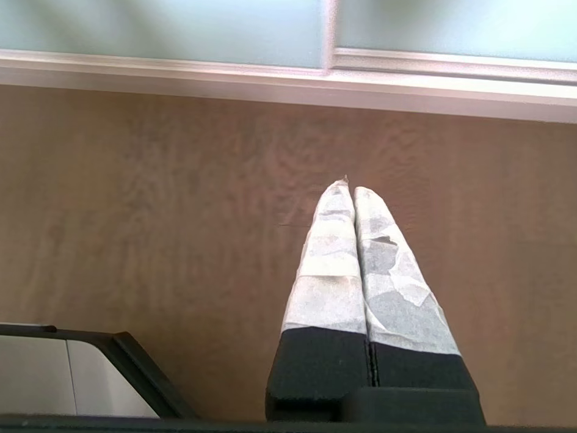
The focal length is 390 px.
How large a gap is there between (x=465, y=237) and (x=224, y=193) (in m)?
0.420

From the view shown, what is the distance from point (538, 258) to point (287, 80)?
1.706 feet

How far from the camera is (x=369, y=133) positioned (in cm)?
69.6

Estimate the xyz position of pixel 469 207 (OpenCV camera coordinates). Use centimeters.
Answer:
(31.3, -1.5, 65.9)

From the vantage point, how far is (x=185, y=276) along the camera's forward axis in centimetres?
67.0

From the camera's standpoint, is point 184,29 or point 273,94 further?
point 273,94

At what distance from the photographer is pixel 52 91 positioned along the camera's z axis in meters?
0.756

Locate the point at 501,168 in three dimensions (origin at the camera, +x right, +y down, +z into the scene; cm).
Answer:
(37.5, -8.4, 66.7)

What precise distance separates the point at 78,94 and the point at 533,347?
2.991ft

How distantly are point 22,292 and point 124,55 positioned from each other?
0.430m

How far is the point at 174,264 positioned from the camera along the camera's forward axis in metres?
0.675

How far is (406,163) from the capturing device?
26.79 inches

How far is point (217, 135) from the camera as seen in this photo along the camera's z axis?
0.718 meters

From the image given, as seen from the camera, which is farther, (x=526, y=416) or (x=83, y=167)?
(x=83, y=167)

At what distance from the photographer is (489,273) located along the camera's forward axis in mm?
636

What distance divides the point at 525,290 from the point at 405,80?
0.400 metres

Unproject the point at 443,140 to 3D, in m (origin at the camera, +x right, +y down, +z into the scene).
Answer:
(0.277, -0.135, 0.683)

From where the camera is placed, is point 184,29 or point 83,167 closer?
point 184,29

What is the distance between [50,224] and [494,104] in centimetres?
79.6

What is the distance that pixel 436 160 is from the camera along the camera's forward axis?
2.223 ft

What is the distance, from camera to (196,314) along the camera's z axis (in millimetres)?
655
